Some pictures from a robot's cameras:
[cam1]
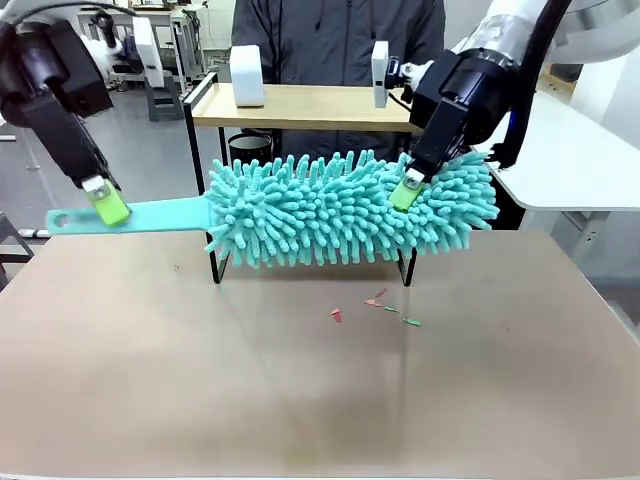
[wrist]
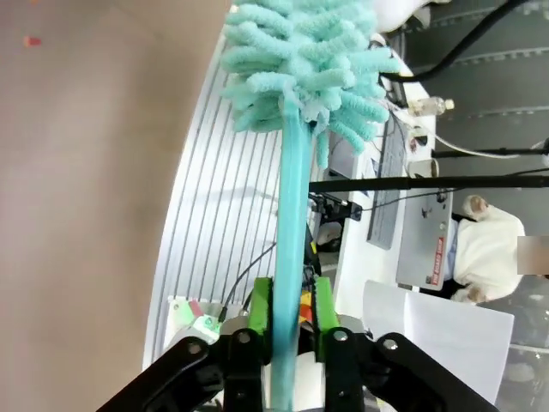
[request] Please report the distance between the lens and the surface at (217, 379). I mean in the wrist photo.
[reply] 9.4 cm.
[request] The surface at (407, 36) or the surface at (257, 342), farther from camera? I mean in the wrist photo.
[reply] The surface at (407, 36).
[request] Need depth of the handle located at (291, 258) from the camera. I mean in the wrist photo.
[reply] 11.6 cm.
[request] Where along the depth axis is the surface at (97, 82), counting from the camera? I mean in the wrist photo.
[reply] 36.8 cm.
